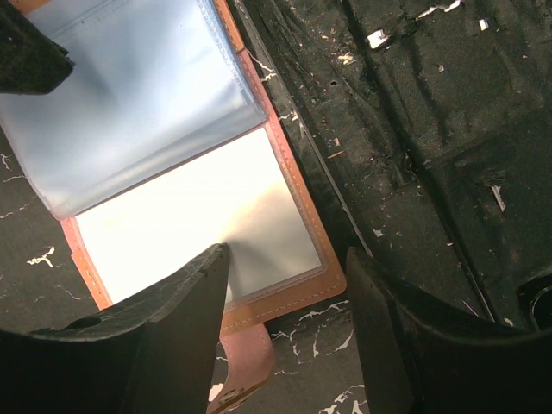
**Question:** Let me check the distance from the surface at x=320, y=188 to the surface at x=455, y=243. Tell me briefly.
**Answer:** Straight line: 61 millimetres.

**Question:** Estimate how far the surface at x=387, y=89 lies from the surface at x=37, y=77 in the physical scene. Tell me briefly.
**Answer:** Around 115 millimetres.

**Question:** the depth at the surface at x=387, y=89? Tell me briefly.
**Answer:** It's 141 millimetres away.

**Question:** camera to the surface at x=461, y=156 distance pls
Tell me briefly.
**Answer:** 141 millimetres, roughly.

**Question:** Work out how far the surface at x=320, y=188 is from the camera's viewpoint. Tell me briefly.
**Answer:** The depth is 148 millimetres.

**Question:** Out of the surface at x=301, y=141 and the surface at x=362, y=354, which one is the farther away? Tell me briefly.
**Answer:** That would be the surface at x=301, y=141.

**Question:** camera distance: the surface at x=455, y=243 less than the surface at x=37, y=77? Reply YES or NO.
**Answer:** NO

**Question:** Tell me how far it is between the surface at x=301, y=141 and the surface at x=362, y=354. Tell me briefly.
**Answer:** Estimated: 80 millimetres.

